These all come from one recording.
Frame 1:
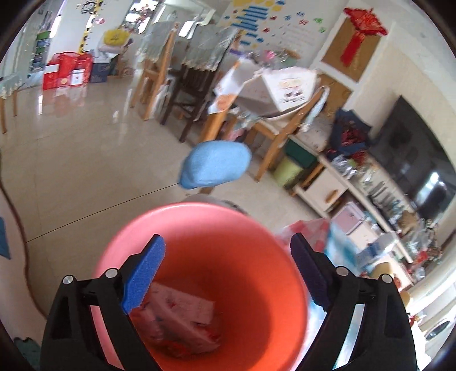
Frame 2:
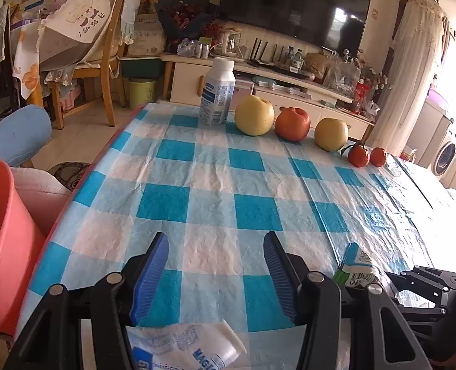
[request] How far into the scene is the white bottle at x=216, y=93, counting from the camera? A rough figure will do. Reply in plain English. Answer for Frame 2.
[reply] The depth is 36 cm.
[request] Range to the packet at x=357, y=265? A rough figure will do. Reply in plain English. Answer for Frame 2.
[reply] Estimated at 17 cm.
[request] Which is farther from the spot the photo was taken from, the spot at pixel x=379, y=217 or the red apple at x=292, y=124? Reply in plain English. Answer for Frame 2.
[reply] That's the red apple at x=292, y=124.
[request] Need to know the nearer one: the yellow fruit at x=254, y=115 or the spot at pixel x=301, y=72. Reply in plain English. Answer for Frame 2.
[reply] Should be the yellow fruit at x=254, y=115.
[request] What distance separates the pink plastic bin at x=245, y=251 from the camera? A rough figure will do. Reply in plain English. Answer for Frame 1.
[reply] I'd say 21 cm.
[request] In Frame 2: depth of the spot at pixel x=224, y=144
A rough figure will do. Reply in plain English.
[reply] The camera is 36 cm from the spot at pixel x=224, y=144.
